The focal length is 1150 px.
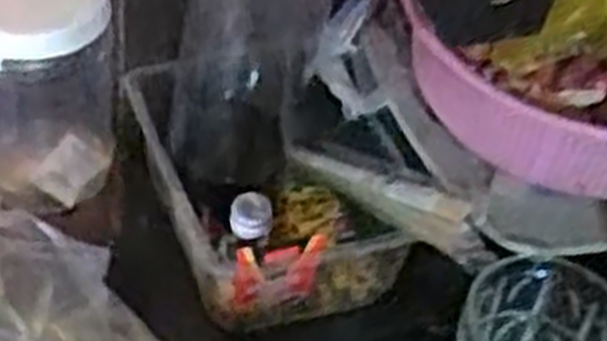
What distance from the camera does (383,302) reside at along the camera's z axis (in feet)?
2.301

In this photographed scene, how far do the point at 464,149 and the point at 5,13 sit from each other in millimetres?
270

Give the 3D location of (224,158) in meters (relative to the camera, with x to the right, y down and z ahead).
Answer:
(-0.047, -0.007, 0.685)

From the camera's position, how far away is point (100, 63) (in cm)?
68.4

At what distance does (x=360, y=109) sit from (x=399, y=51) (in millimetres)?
44

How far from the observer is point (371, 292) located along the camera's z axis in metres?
0.701

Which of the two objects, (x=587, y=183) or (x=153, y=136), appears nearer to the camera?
(x=587, y=183)

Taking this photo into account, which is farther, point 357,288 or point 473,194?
point 357,288

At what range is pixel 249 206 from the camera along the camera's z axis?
2.052 ft

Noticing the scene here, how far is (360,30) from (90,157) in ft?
0.633

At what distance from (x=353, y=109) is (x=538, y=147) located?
0.423 ft

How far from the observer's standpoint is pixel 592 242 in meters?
0.634

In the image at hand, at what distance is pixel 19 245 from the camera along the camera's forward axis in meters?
0.670

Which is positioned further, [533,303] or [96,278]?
[96,278]

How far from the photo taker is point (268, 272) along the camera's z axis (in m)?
0.630

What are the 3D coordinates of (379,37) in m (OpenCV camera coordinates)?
(0.046, -0.081, 0.701)

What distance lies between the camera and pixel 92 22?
0.627 m

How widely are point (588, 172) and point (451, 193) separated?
74 millimetres

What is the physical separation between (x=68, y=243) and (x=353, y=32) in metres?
0.214

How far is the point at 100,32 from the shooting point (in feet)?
2.087

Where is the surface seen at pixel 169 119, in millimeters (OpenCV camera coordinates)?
(-80, -31, 683)
